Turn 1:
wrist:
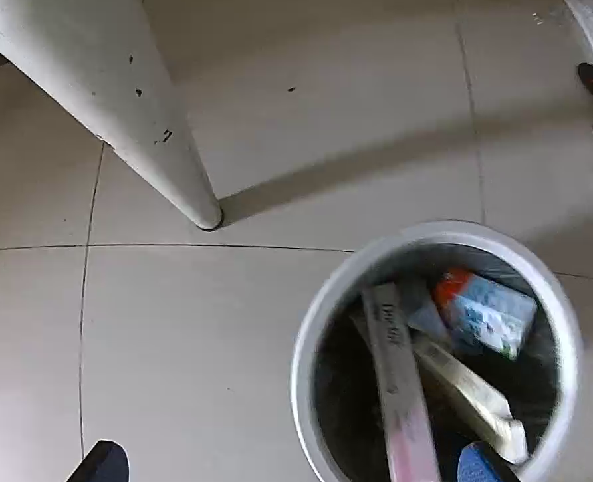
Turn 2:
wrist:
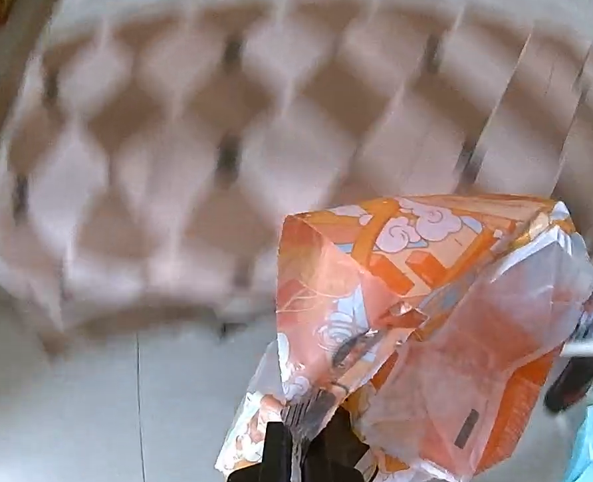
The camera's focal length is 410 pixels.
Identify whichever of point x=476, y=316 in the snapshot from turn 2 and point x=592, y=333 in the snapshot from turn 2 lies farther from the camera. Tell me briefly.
I think point x=592, y=333 in the snapshot from turn 2.
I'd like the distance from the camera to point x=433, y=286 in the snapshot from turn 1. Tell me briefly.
I'd say 35.4 centimetres.
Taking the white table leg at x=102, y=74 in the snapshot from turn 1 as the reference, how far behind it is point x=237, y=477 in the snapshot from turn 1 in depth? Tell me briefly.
Point x=237, y=477 in the snapshot from turn 1 is 29.4 centimetres farther back.
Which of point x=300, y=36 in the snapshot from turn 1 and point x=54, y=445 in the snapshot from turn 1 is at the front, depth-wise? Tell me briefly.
Point x=54, y=445 in the snapshot from turn 1 is closer.
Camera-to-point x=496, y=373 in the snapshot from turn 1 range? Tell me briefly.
Approximately 34.3 centimetres.
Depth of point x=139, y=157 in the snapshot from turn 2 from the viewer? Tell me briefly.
Approximately 22.8 centimetres.
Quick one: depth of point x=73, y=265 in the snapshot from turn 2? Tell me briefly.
25.3 centimetres or so.
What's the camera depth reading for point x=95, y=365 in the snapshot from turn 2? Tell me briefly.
Its depth is about 88.8 centimetres.
